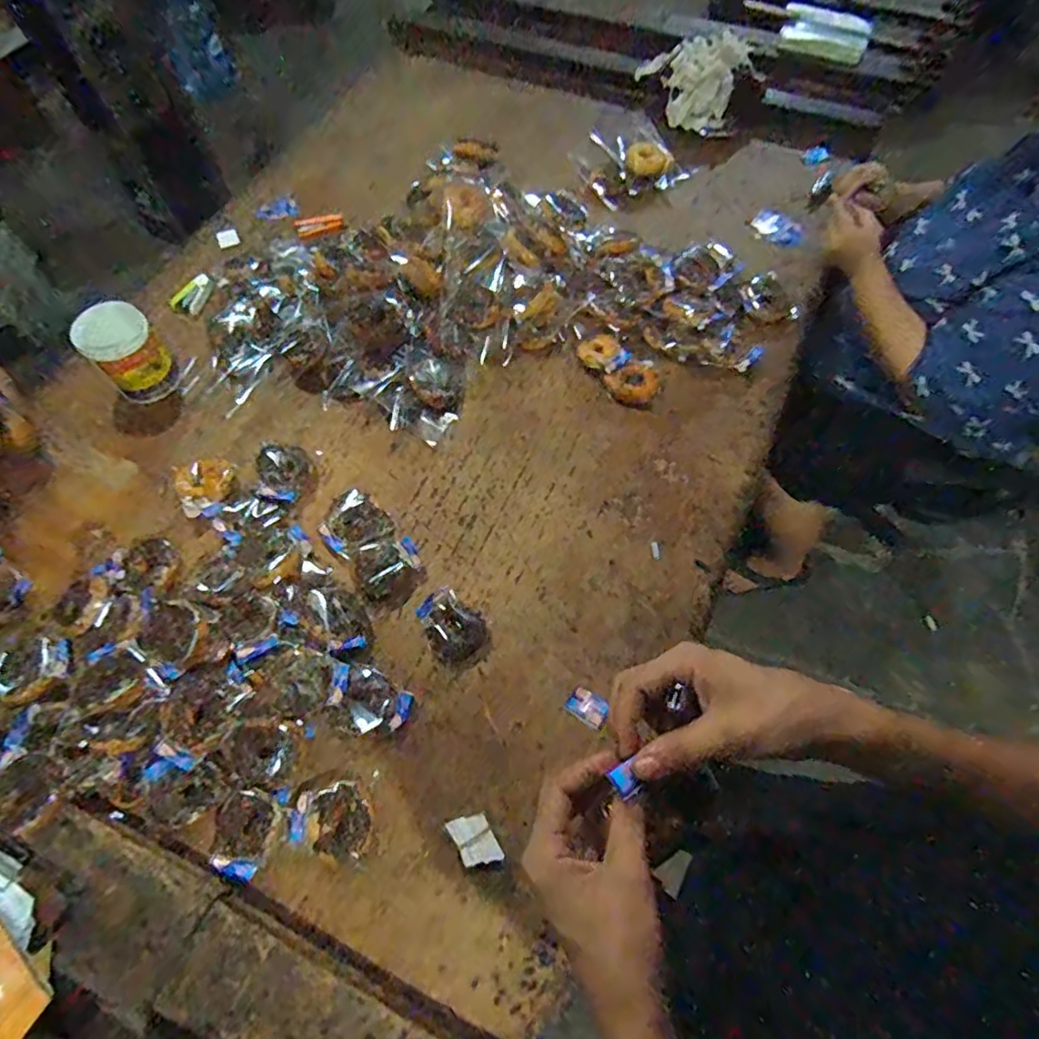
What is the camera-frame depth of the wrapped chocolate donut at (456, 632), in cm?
81.2
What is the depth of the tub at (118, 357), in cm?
95.3
